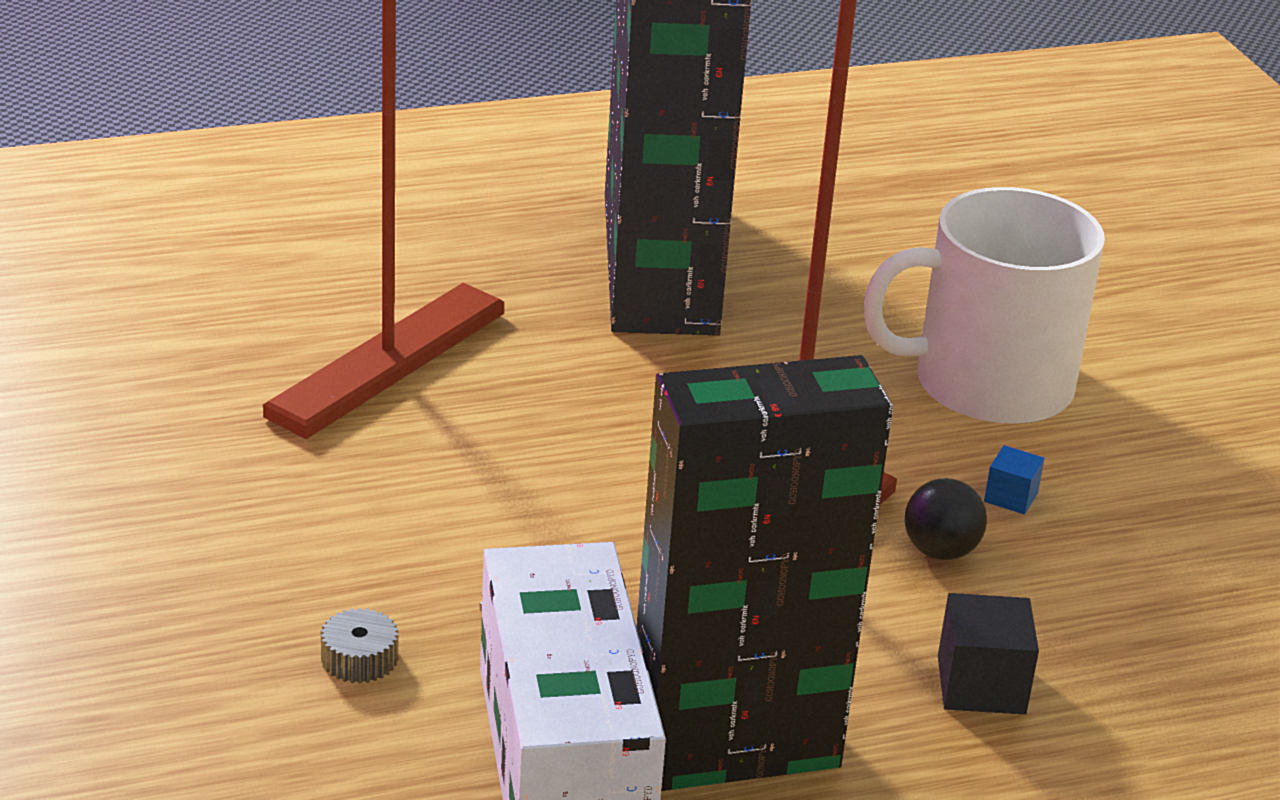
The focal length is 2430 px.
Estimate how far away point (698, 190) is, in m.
1.29
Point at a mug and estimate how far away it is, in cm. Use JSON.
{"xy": [997, 310], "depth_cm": 125.1}
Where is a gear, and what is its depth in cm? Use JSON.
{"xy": [359, 645], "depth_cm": 108.2}
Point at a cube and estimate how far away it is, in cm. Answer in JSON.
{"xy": [1014, 479], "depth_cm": 121.2}
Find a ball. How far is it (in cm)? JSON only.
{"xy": [945, 519], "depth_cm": 116.0}
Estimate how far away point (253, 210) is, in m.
1.43
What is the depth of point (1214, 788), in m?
1.06
